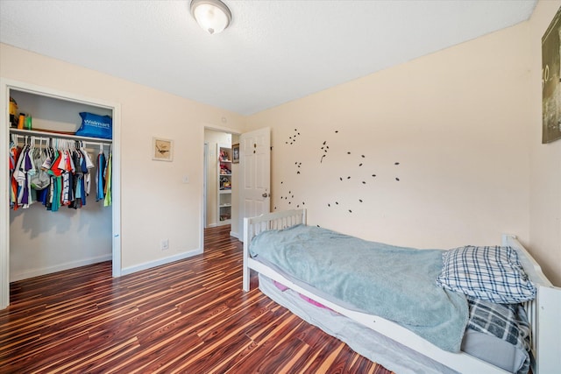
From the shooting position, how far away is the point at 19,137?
85.4 inches

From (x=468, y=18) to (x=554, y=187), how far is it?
130 centimetres

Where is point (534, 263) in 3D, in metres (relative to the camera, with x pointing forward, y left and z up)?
(1.03, -1.31, -0.40)

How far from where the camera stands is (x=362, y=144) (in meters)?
2.30

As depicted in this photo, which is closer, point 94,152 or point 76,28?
point 76,28

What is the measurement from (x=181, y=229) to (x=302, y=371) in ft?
7.99

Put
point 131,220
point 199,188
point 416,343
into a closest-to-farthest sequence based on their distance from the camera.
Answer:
point 416,343 < point 131,220 < point 199,188

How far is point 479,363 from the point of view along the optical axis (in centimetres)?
93

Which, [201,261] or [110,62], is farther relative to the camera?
[201,261]

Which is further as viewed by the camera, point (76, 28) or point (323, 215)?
point (323, 215)

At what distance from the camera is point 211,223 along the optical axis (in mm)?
4977

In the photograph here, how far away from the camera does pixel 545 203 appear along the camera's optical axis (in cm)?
122

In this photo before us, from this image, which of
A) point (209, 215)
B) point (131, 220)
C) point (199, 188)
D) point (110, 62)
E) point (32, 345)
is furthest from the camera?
point (209, 215)

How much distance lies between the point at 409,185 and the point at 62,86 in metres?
3.70

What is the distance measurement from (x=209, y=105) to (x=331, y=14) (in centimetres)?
233

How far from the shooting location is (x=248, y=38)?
1.70 meters

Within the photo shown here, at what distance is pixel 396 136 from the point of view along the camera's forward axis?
2051mm

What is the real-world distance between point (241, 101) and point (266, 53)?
124cm

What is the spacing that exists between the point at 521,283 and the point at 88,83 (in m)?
3.93

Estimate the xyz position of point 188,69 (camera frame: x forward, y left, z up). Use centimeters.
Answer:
(220, 102, 130)

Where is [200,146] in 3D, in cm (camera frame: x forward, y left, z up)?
(312, 126, 63)

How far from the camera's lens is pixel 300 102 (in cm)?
292

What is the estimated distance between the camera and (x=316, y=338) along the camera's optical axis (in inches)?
59.2
